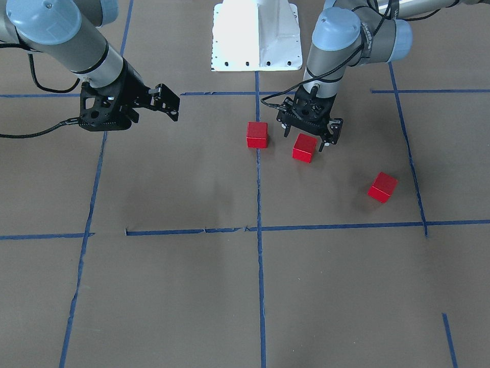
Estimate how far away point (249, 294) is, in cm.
77.5
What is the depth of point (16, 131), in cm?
91.9
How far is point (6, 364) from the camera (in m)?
0.700
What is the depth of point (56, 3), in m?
0.452
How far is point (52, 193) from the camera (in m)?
0.849
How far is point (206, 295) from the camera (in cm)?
77.1
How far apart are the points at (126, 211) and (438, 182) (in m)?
0.782
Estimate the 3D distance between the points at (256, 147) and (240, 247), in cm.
26.5
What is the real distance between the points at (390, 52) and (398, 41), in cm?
2.5
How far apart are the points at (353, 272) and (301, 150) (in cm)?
31.7
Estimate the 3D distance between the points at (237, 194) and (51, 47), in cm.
48.6
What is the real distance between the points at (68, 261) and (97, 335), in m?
0.179
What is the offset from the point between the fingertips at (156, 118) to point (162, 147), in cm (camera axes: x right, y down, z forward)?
-4.4, 4.4, 16.5
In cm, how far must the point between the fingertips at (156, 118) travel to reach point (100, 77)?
19.7
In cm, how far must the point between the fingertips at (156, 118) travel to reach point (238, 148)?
23.3
